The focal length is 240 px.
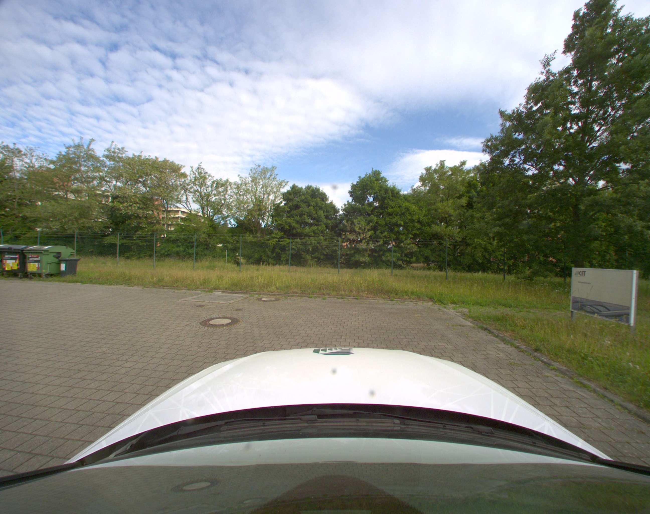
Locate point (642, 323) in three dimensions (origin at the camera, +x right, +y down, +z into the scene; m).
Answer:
(7.12, 1.51, 5.53)

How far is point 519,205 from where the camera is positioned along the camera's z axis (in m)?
10.5

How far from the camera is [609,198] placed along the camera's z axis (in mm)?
8546

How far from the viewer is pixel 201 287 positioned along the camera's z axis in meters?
9.18

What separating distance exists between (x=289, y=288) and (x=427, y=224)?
19.8 meters

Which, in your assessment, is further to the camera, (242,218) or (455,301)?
(242,218)

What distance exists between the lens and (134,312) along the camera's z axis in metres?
5.72

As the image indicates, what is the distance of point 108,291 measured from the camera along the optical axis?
27.4 ft

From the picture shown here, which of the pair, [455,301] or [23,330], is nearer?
[23,330]

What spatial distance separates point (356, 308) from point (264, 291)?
3.74 meters

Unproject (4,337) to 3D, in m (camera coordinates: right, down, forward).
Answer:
(-5.49, 1.36, 4.10)

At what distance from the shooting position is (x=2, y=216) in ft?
113

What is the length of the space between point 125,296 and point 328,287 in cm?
647

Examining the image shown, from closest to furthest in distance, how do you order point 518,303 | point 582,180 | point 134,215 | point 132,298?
1. point 132,298
2. point 518,303
3. point 582,180
4. point 134,215

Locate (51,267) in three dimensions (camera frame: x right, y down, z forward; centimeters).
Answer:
(-1187, 52, 1037)

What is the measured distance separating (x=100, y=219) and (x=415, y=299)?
36.9 m

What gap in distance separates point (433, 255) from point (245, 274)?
1905 centimetres

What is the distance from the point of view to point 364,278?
33.4 feet

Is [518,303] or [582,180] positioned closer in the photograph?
[518,303]

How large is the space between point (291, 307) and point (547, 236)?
501 inches

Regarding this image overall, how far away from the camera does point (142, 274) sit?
41.5 ft

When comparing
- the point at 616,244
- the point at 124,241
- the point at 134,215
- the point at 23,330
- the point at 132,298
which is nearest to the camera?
the point at 23,330

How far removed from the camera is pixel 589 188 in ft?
34.9
